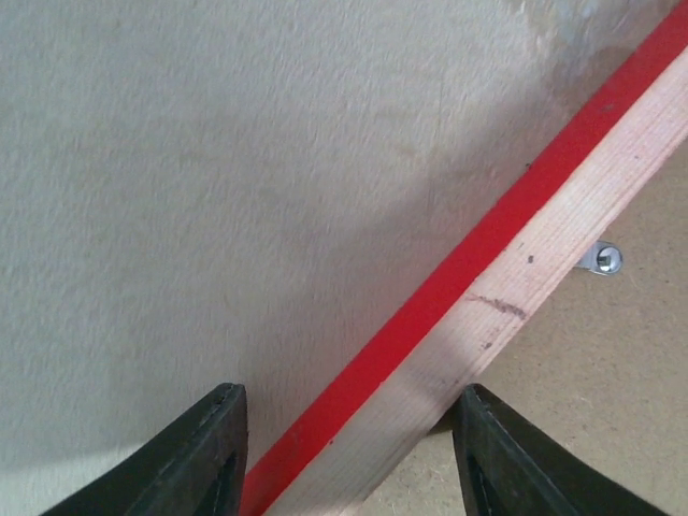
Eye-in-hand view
Does point (257, 418) fall at a range of less than 2.9 inches from the camera?
Answer: no
Point (320, 251) — depth in inches?
Answer: 3.9
What's the spatial distance between point (424, 461) and point (257, 418) in inches?
Answer: 1.8
What's the straight distance from point (643, 296) over to point (522, 48) in inches?
Answer: 3.0
Please report the distance between the lens and point (522, 48). (in inches)
Answer: 4.1
